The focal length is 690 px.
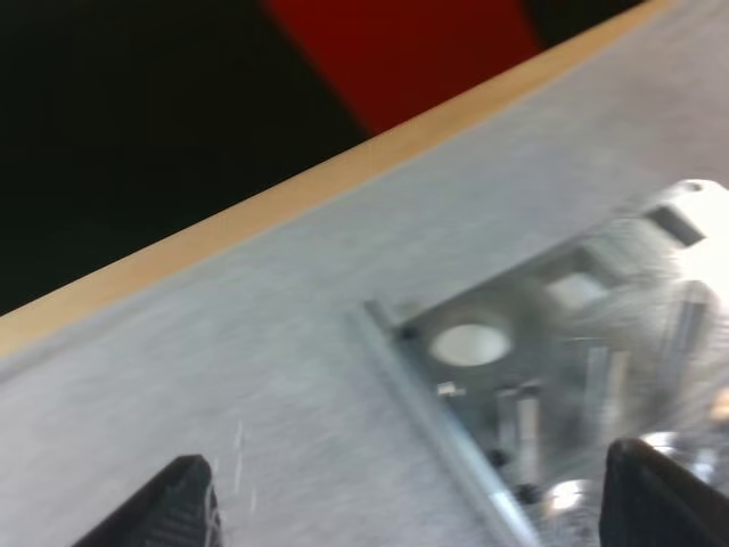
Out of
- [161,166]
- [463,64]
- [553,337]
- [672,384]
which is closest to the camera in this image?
[672,384]

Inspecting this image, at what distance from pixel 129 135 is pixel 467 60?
1.612 ft

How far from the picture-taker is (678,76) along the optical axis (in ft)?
1.995

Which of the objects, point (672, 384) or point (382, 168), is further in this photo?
point (382, 168)

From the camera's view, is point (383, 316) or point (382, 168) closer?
point (383, 316)

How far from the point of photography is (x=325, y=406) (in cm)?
44.0

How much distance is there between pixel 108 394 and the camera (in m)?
0.470

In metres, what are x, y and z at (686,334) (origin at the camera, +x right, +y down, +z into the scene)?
(0.157, 0.025, 0.358)

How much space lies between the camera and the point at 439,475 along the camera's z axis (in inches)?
15.70

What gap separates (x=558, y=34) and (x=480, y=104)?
540mm

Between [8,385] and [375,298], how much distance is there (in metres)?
0.263

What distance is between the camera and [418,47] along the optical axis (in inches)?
37.60

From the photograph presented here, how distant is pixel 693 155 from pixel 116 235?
658mm

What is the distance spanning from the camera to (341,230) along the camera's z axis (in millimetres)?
542

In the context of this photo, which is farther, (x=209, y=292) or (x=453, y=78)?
(x=453, y=78)

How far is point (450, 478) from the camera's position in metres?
0.396

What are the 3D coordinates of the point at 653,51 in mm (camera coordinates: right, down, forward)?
(250, -214, 639)

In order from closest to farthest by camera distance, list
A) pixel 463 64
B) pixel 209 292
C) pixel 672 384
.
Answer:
pixel 672 384 → pixel 209 292 → pixel 463 64

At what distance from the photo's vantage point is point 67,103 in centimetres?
74.7

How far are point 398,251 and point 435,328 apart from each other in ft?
0.415

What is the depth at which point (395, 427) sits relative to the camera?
0.423 metres

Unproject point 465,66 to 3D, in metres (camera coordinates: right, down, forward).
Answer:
(0.126, -0.321, 1.018)

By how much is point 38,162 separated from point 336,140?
381 millimetres
